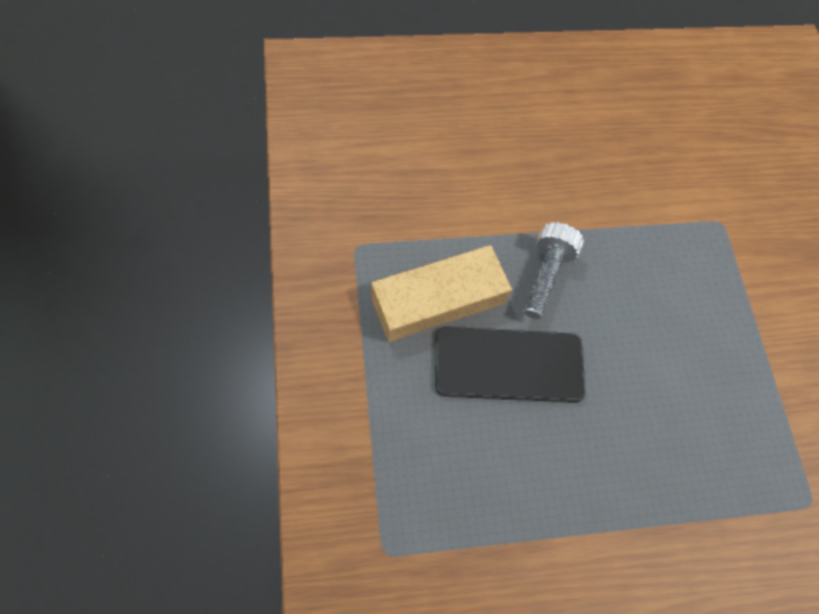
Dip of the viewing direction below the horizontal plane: 67°
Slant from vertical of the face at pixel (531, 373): 90°
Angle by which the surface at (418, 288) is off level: 0°
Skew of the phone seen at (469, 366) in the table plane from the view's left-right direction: 2°
